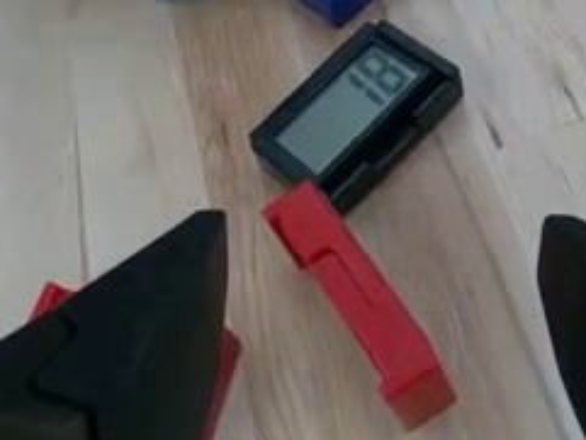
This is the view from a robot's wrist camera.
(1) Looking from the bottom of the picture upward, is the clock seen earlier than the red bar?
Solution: No
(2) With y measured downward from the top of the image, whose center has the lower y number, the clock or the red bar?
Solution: The clock
